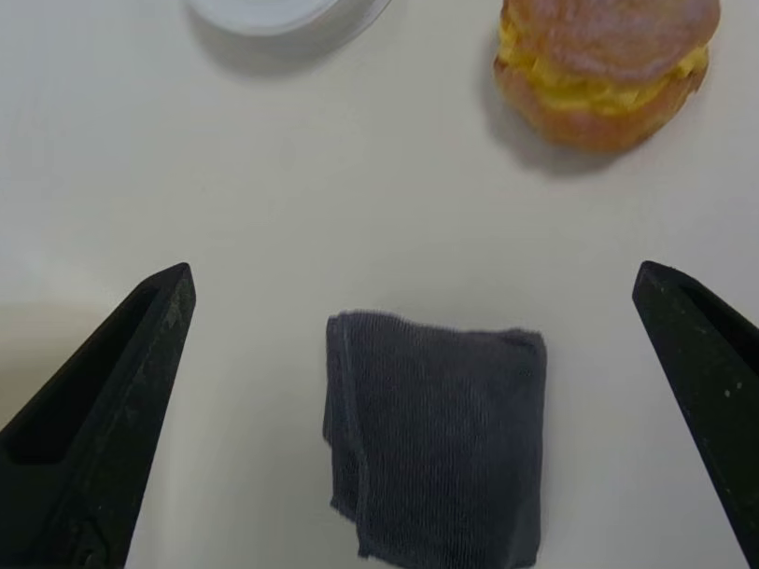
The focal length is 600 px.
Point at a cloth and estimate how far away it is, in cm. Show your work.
Location: (436, 446)
Edge pixels: (331, 450), (543, 458)
Size in the image = sqrt((543 - 331)^2 + (458 - 450)^2) = 212 px
Physical size: about 8.7 cm
Distance from the camera = focal length * physical size / size in the image = 600 * 8.7 / 212 = 24.6 cm
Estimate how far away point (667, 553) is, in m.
0.24
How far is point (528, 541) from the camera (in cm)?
24.7
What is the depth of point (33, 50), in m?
0.35
